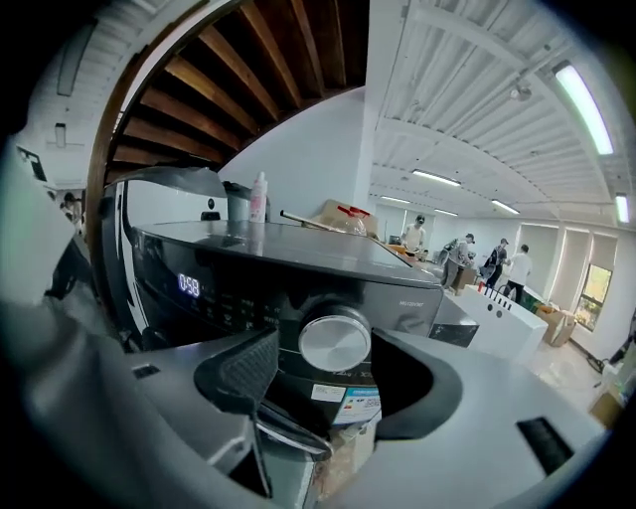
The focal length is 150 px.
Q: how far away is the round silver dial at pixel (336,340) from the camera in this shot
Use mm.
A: 117
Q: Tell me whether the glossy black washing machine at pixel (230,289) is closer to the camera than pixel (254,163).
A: yes
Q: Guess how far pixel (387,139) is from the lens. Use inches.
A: 87.2
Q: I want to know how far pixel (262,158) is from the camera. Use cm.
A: 144.7
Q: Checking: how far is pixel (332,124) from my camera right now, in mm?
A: 1304
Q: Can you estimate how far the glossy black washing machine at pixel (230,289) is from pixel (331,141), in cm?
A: 174.4
